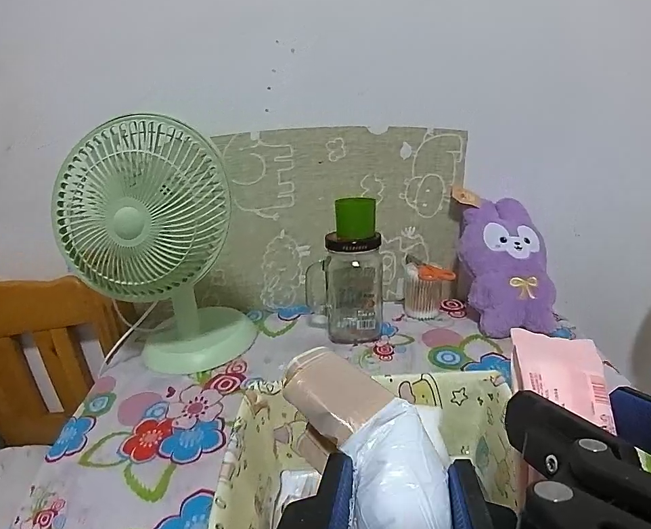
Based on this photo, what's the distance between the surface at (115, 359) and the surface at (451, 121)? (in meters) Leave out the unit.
0.611

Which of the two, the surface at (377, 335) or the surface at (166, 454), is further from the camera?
surface at (377, 335)

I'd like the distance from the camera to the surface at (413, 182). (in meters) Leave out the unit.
0.628

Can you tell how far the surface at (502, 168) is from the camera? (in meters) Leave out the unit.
0.618

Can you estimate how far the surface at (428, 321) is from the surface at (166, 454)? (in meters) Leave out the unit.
0.403

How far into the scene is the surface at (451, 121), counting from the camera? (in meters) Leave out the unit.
0.598

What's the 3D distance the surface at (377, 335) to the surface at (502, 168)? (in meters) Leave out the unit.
0.339

